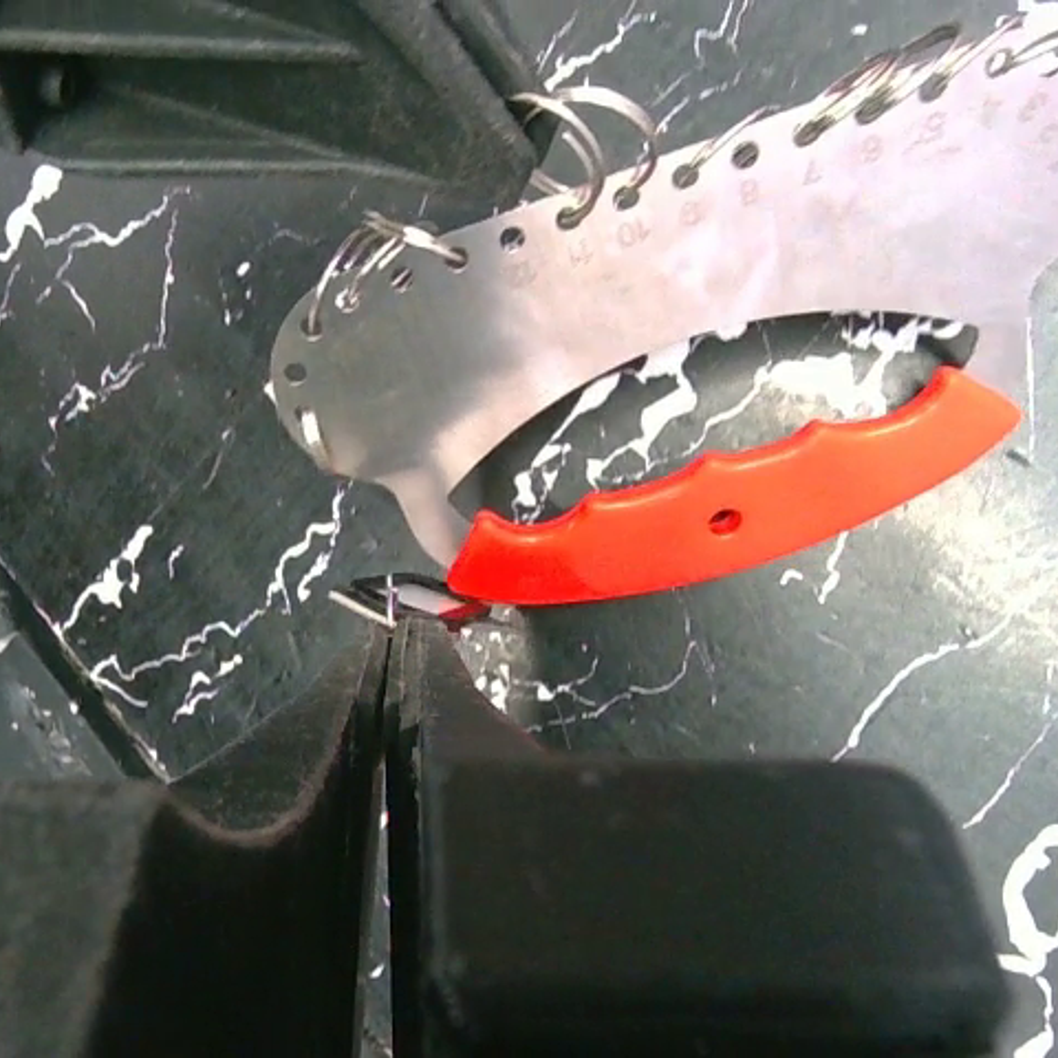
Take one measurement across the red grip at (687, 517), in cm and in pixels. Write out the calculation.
True size ≈ 11.8 cm
Edges: (455, 590), (1019, 414)
Apparent size = √((1019 − 455)² + (590 − 414)²) = 591 px
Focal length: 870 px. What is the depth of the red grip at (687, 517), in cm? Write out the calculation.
Distance = focal length × true size / apparent size = 870 × 11.8 / 591 = 17.4 cm
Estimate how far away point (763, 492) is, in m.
0.173
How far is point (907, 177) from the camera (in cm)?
15.0
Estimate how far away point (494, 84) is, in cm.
12.9
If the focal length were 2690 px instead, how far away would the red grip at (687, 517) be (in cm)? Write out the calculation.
Distance = focal length × true size / apparent size = 2690 × 11.8 / 591 = 53.7 cm
